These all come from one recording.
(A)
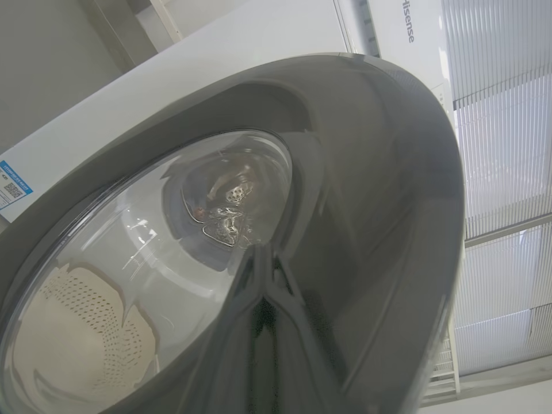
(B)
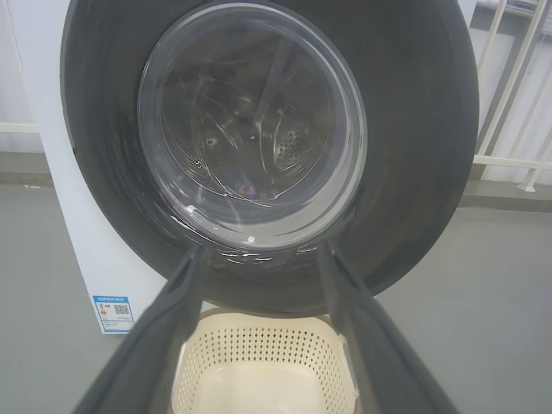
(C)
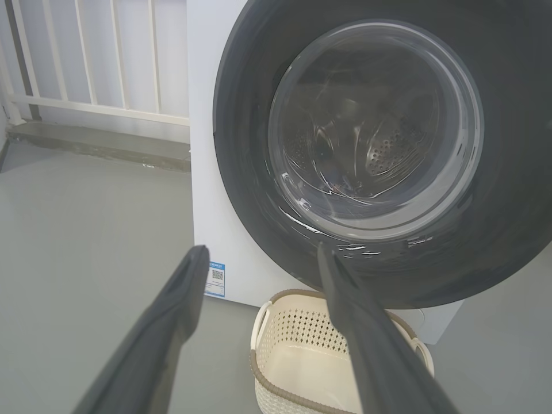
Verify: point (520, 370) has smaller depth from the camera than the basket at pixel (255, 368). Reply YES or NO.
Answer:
NO.
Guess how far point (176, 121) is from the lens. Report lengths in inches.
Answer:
47.9 inches.
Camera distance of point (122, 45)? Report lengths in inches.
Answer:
43.3 inches.
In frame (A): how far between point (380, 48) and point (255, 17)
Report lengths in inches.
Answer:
6.4 inches.
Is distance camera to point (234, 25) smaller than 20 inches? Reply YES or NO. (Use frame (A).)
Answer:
YES.
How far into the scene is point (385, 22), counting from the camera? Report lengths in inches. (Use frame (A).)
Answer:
13.2 inches.
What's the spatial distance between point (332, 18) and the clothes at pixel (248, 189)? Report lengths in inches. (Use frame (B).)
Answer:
10.4 inches.
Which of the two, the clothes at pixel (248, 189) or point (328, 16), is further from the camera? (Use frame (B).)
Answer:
The clothes at pixel (248, 189).
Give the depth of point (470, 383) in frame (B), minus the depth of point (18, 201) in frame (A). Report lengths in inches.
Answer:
3.8 inches.
